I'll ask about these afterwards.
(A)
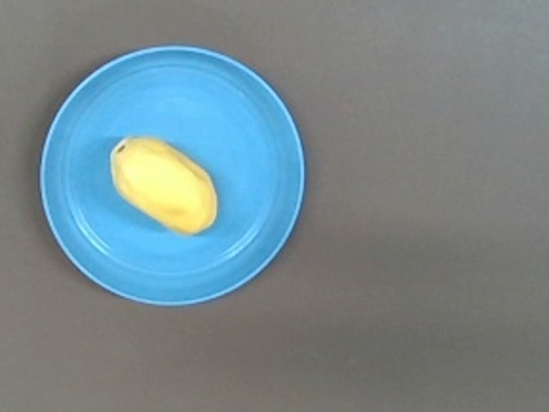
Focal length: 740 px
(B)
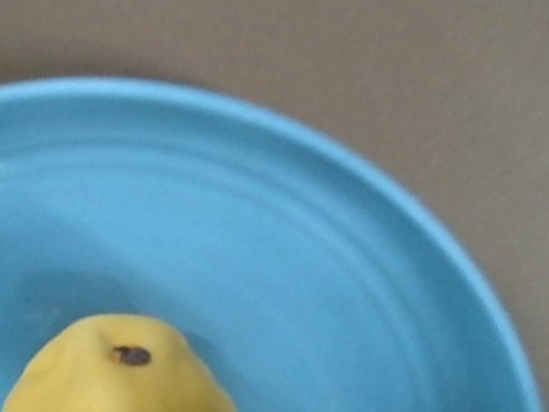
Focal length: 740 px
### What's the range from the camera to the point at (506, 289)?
approximately 188 millimeters

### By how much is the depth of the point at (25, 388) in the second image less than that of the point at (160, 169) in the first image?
370 millimeters

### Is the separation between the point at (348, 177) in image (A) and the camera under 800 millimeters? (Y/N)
Y

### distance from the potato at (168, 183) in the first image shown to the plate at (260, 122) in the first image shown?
approximately 95 millimeters

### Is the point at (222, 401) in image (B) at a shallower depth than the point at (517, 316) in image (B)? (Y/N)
Y

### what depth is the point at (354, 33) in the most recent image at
approximately 172 millimeters

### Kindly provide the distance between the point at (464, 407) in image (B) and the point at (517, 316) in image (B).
approximately 29 millimeters

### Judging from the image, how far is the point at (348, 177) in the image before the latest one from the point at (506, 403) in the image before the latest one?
approximately 250 millimeters

